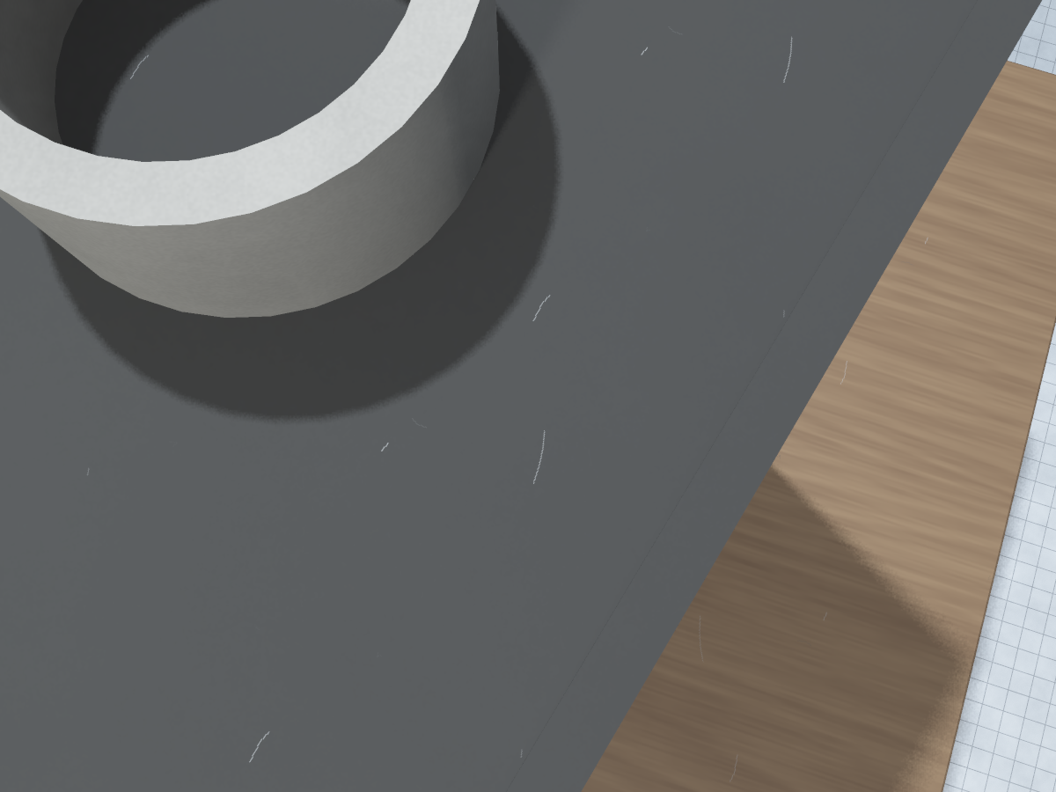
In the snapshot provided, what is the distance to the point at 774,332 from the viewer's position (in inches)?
7.96

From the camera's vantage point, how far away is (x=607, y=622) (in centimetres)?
19.1

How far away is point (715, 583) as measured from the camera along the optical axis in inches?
29.98

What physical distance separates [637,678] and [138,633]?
0.285 ft

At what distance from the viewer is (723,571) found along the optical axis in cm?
76.3

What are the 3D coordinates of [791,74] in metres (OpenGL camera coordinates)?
(0.051, 0.062, -0.213)

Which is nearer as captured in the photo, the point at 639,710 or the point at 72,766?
the point at 72,766

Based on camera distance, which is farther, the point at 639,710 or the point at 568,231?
the point at 639,710

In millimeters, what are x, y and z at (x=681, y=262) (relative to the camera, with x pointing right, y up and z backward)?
(29, 25, -205)

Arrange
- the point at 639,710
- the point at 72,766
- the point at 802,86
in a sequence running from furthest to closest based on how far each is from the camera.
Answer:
the point at 639,710 → the point at 802,86 → the point at 72,766

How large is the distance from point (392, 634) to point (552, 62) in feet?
0.367

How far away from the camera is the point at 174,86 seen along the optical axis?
0.212 metres

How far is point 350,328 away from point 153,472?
0.043m

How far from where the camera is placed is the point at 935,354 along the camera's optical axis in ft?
2.605

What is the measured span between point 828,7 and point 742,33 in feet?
0.059

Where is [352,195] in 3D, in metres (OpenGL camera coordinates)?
(-0.026, 0.030, -0.166)

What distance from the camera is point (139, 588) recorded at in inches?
7.60

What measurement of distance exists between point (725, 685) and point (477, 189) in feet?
1.989

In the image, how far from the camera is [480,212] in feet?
0.679

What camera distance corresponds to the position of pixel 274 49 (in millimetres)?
214

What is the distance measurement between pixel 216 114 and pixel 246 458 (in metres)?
0.067

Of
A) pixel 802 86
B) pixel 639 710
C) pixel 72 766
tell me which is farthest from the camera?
pixel 639 710

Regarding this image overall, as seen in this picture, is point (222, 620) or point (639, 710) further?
point (639, 710)
